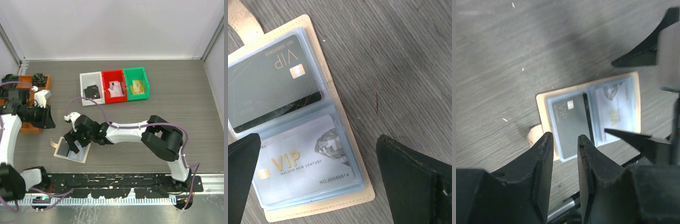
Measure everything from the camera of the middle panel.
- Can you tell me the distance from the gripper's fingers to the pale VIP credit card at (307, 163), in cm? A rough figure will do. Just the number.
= 3
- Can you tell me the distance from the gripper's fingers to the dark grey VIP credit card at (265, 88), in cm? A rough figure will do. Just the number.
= 6
